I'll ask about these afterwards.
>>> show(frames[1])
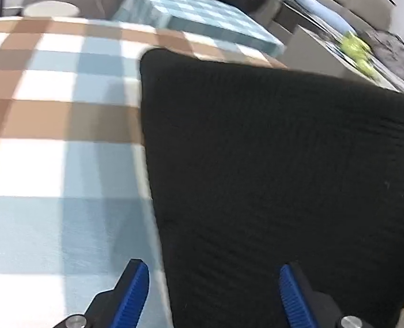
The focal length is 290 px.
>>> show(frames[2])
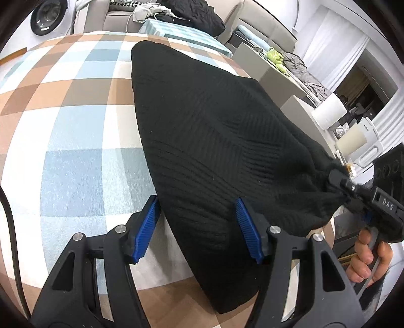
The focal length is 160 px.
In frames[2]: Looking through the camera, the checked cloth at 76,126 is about 0.5 feet away.
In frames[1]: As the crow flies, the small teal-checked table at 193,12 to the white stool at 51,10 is 2.7 feet.
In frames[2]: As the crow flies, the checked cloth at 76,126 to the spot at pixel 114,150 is 0.2 feet.
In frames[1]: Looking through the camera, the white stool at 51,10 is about 4.3 feet away.
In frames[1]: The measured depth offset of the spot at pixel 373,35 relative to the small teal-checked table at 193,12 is 4.2 feet.
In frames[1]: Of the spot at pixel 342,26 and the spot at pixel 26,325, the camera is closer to the spot at pixel 26,325.
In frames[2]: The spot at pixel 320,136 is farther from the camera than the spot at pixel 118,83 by 0.6 feet.
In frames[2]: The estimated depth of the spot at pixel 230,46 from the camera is 7.5 feet.
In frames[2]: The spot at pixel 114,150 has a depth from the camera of 0.5 feet.
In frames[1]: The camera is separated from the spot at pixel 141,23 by 4.2 feet.
